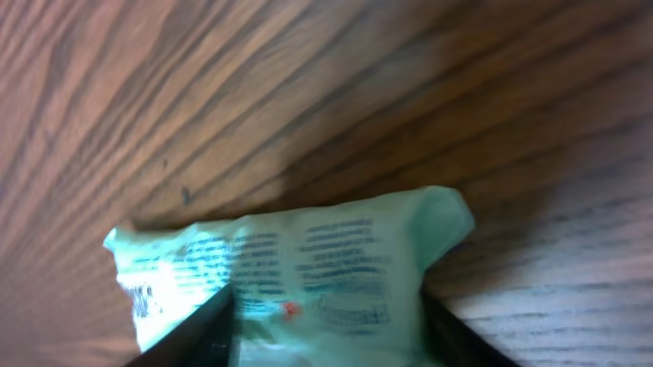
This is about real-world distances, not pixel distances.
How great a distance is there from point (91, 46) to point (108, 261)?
0.100 metres

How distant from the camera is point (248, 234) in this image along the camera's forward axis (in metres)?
0.092

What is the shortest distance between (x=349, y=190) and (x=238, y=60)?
47mm

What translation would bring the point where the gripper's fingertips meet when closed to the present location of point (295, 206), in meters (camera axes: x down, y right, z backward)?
(-0.027, -0.009, -0.008)

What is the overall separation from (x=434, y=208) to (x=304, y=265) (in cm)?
3.6

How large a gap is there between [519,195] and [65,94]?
0.150 meters

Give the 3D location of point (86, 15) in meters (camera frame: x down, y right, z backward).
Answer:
(-0.051, -0.073, -0.101)

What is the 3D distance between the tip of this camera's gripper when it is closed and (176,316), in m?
0.051

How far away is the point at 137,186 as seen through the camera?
4.95 inches

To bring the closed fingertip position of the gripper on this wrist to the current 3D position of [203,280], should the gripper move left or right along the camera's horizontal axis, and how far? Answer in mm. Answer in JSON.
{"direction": "left", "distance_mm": 35}

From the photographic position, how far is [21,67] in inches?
4.76

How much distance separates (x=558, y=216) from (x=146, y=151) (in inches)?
4.94

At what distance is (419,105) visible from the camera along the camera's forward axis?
7.8 centimetres

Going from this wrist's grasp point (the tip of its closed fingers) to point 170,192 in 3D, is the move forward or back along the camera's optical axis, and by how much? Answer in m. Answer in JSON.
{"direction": "forward", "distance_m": 0.026}

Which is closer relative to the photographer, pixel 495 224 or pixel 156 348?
pixel 156 348

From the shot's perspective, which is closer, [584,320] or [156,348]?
[156,348]

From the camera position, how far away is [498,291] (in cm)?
9.1

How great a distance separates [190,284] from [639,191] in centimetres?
11.6

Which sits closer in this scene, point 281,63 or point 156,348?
point 156,348

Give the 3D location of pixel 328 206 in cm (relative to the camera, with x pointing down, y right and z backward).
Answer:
(0.7, 0.1, -9.9)

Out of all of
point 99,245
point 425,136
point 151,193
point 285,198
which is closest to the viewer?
point 425,136

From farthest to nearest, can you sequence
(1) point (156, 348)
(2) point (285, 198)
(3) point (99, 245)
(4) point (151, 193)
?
(3) point (99, 245) > (4) point (151, 193) > (2) point (285, 198) > (1) point (156, 348)

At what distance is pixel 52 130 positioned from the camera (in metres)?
0.130

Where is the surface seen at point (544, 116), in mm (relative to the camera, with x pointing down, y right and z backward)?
(-14, 47, -70)

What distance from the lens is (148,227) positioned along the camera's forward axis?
0.134 m

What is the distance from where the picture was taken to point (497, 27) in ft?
0.218

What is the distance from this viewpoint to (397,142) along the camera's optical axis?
0.084 metres
